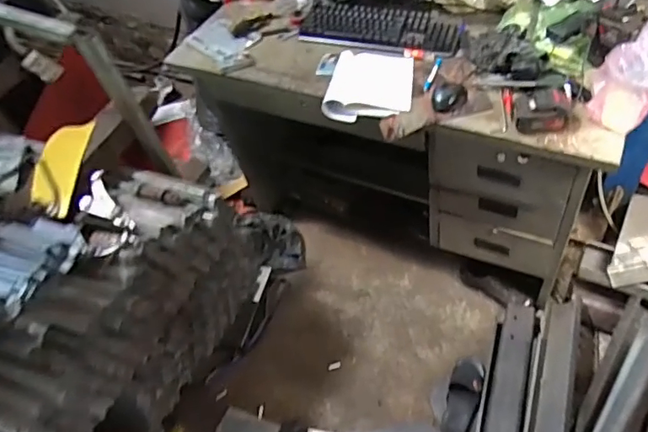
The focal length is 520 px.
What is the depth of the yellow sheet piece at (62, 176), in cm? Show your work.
Edges: (91, 120), (60, 219)
True span ~ 23.5 cm
Apparent span = sqrt((91 - 60)**2 + (219 - 120)**2) = 104 px
Distance = focal length * true span / apparent span = 520 * 23.5 / 104 = 117.5 cm
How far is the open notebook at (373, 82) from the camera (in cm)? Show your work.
Edges: (325, 93), (412, 93)
True span ~ 21.6 cm
Apparent span = 412 - 325 = 87 px
Distance = focal length * true span / apparent span = 520 * 21.6 / 87 = 129.1 cm
